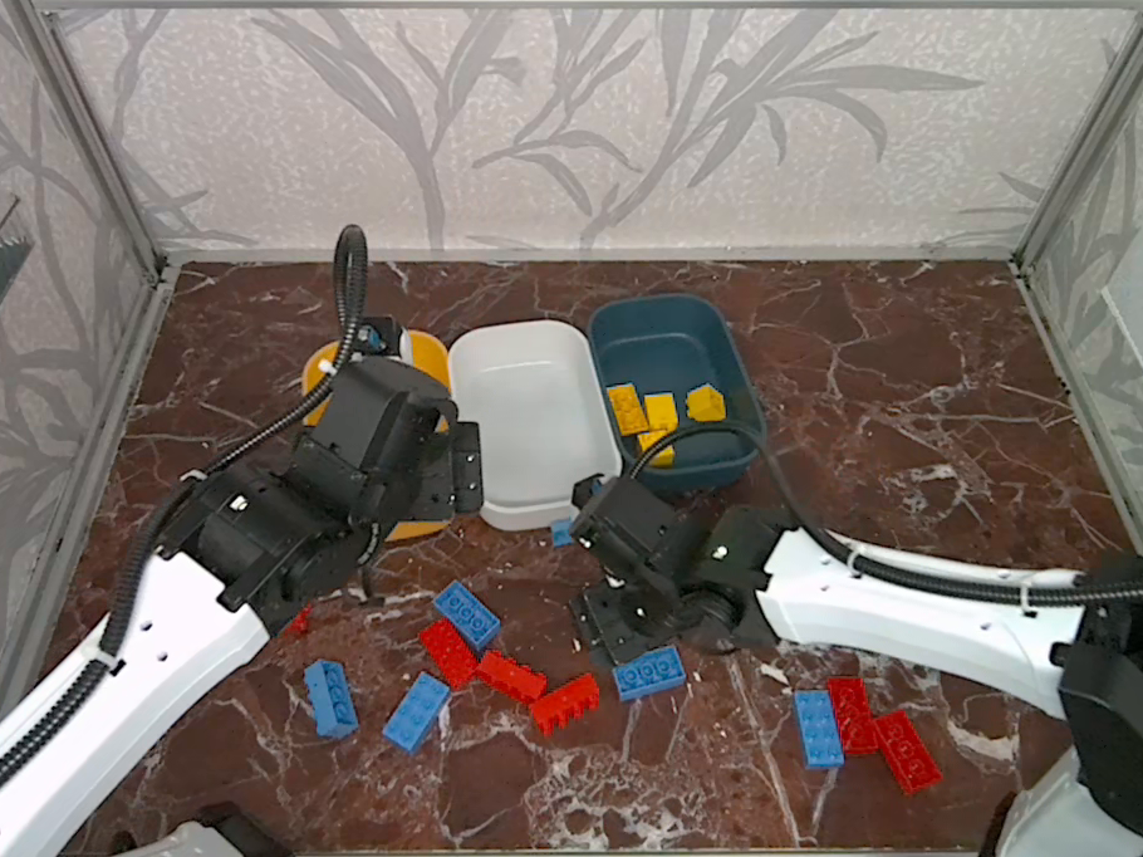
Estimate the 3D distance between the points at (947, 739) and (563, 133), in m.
0.763
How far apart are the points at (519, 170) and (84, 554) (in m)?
0.659
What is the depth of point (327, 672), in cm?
85.5
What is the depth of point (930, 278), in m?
1.215
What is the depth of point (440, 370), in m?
1.044
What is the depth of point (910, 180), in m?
1.192
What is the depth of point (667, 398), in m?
1.046
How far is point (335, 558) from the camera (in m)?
0.510
